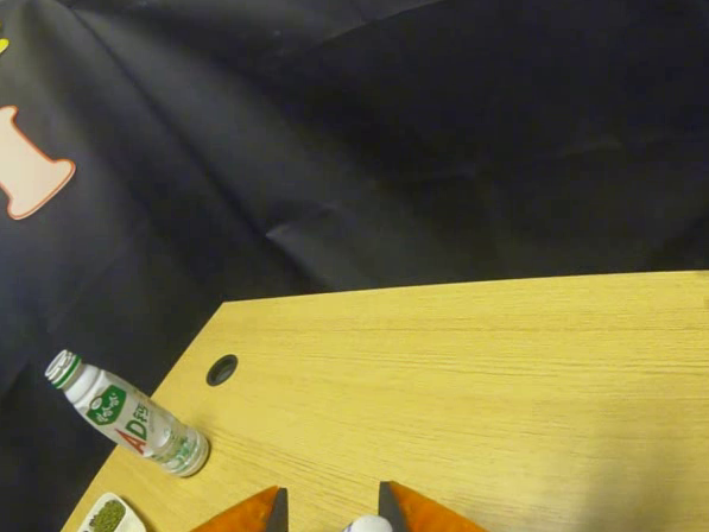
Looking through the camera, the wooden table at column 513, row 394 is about 10.3 inches away.
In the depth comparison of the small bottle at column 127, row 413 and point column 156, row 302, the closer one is the small bottle at column 127, row 413.
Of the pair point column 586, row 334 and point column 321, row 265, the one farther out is point column 321, row 265.
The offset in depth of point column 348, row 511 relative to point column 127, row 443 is -2.3 inches.
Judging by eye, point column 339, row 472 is 10.7 inches from the camera.
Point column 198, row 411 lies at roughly 17.2 inches from the camera.
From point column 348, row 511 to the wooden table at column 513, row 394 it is 6.4 inches.
